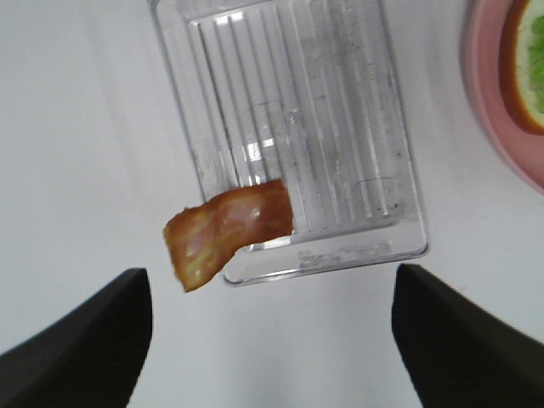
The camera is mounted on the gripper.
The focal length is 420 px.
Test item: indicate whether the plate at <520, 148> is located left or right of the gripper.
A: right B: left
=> A
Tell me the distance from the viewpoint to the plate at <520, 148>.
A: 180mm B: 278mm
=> B
